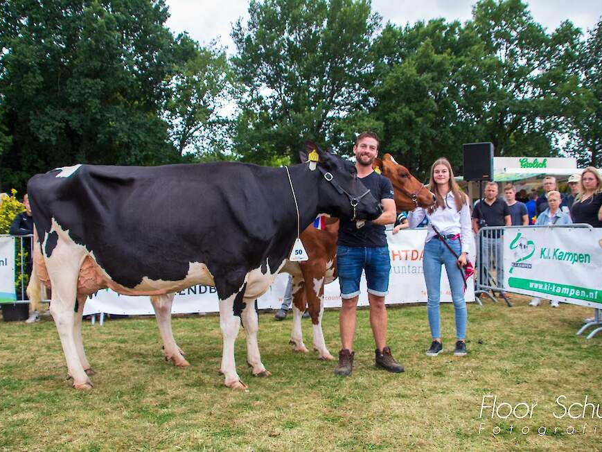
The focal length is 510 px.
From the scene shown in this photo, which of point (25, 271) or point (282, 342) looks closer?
point (282, 342)

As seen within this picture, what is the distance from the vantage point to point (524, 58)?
36.2 metres

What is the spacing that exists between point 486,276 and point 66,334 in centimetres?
855

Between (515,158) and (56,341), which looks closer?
(56,341)

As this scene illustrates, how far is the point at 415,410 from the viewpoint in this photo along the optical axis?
411 cm

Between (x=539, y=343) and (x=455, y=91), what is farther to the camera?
(x=455, y=91)

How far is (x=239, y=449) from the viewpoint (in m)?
3.37

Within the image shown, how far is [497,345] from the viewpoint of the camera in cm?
647

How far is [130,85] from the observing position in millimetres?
27082

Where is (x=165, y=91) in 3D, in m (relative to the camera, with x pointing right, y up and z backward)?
(-8.05, 8.02, -29.89)

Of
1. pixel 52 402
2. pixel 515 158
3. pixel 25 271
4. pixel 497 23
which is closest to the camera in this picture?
pixel 52 402

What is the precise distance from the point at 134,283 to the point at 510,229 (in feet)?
23.8

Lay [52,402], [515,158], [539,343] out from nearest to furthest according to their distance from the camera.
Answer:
[52,402], [539,343], [515,158]

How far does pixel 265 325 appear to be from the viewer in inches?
323

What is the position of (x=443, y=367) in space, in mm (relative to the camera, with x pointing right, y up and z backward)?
(1521, -1511, -5452)

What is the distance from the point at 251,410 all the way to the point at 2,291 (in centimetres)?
684

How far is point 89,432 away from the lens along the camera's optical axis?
12.1 feet

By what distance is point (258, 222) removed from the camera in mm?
4765

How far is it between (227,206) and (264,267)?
0.71 meters

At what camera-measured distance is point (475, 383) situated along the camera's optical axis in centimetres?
485

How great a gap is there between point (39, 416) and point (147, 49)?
27.7 metres

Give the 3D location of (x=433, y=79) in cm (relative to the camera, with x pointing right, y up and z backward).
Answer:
(799, 886, -3073)

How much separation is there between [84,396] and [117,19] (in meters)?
25.6
